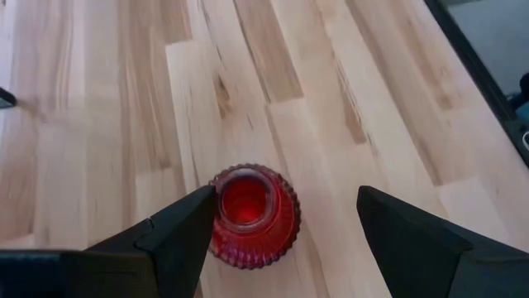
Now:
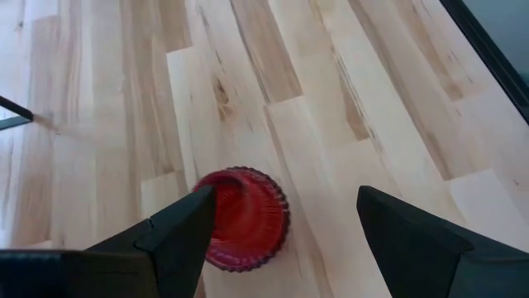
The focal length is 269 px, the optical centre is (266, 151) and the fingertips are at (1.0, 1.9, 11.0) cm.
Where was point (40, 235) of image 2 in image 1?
[22, 228]
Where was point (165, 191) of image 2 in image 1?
[162, 187]
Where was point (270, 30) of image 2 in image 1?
[272, 29]
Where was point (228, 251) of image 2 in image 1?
[239, 248]
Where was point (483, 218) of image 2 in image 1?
[468, 223]
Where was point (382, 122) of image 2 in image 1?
[378, 127]
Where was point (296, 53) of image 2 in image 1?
[297, 55]
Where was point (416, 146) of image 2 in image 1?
[409, 152]
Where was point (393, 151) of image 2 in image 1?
[388, 156]
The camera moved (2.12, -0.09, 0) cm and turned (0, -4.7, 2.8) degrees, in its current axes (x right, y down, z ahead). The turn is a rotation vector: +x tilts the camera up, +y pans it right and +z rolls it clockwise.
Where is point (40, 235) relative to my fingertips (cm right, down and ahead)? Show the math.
Match in image 1: (22, 228)
Lens distortion: small
With the camera's turn undone = (22, 228) rotated by (0, 4.7, -2.8) degrees = (63, 233)
Parallax in x = 63 - 40 = 23 px
Pixels from centre = 63 - 266 = -203 px
Depth = (focal length * move right - pixels from centre * move ahead) / parallax = (269 * 2.12 - (-203) * 0) / 23 = (570.28 - 0) / 23 = 570.28 / 23 = 24.8 cm
Right of the camera ≈ -21.2 cm
Down from the camera ≈ 7.9 cm
From the fingertips = (right, down, depth) - fingertips = (-21.2, 7.9, 24.8) - (1.0, 1.9, 11.0) = (-22.2, 6.0, 13.8) cm
Between the fingers? no
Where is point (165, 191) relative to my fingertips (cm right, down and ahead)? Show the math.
Match in image 1: (162, 187)
Lens distortion: small
With the camera's turn undone = (162, 187) rotated by (0, 4.7, -2.8) degrees = (188, 190)
Parallax in x = 188 - 165 = 23 px
Pixels from centre = 188 - 266 = -78 px
Depth = (focal length * move right - pixels from centre * move ahead) / parallax = (269 * 2.12 - (-78) * 0) / 23 = (570.28 - 0) / 23 = 570.28 / 23 = 24.8 cm
Right of the camera = (x - centre x) * depth / focal length = (165 - 266) * 24.8 / 269 = -9.3 cm
Down from the camera = (y - centre y) * depth / focal length = (191 - 151) * 24.8 / 269 = 3.7 cm
From the fingertips = (right, down, depth) - fingertips = (-9.3, 3.7, 24.8) - (1.0, 1.9, 11.0) = (-10.3, 1.8, 13.8) cm
Between the fingers? no
